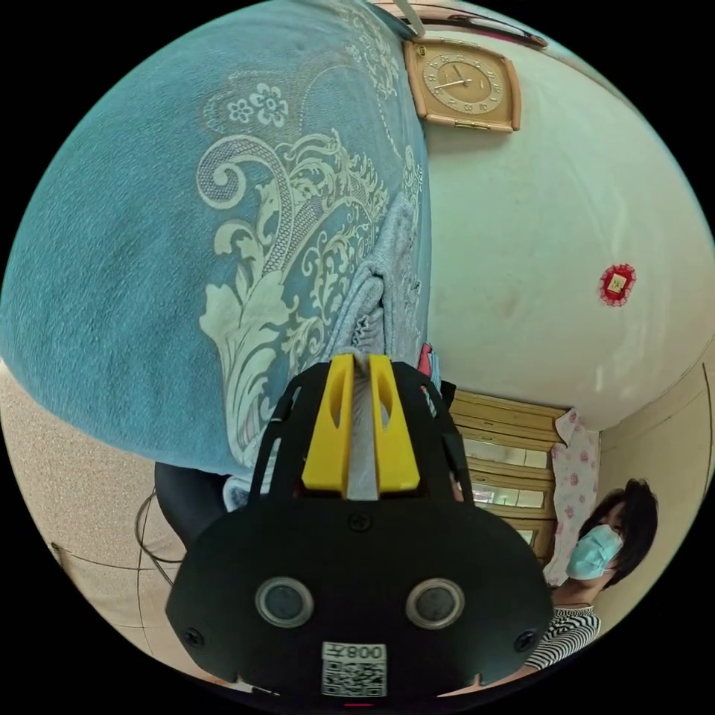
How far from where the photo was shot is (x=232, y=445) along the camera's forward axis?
12.0 cm

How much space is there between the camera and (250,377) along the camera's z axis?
0.418 ft

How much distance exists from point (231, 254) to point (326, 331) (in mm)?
129

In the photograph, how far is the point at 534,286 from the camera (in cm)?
85.7

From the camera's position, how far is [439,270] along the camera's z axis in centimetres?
103.7

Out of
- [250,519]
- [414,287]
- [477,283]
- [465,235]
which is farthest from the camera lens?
[477,283]

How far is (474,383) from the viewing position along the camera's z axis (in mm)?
1864

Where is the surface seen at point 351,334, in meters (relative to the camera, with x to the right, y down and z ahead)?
(-0.010, -0.032, 0.235)

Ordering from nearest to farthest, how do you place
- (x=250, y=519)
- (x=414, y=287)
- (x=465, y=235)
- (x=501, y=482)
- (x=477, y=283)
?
(x=250, y=519) → (x=414, y=287) → (x=465, y=235) → (x=477, y=283) → (x=501, y=482)

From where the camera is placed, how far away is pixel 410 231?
14.61 inches

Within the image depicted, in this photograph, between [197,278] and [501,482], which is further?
[501,482]

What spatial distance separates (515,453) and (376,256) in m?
2.19

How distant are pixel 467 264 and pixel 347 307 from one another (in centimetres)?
102.1

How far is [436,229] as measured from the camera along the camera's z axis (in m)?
0.83

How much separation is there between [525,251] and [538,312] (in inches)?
17.28

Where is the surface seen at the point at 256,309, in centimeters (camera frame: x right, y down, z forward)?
(-6.7, -3.4, 12.3)

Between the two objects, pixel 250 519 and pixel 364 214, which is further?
pixel 364 214

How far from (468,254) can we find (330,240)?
1.00m

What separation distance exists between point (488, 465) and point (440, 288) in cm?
162.8

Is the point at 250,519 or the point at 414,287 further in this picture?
the point at 414,287

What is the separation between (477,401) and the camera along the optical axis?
1906mm

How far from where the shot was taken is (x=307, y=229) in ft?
0.49

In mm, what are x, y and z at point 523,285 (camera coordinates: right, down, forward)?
(888, -419, 887)
